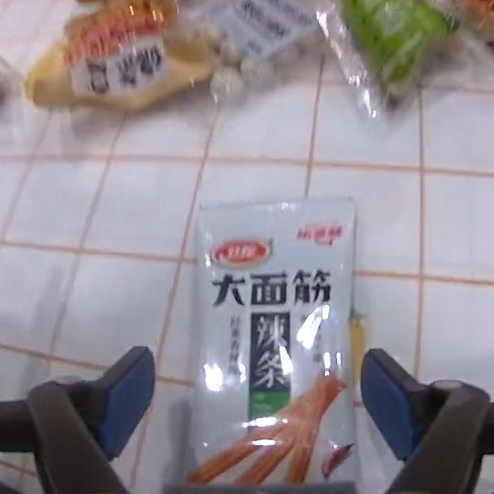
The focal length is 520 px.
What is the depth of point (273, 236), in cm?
19.6
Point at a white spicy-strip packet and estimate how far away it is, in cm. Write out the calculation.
Pixel: (275, 273)
Endpoints: (201, 342), (349, 341)
Apparent size = √((349 - 201)² + (342 - 341)²) = 148 px
Physical size ≈ 5.1 cm
Depth = focal length × physical size / apparent size = 520 × 5.1 / 148 = 17.9 cm
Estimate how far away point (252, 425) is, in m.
0.16
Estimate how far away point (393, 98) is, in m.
0.23
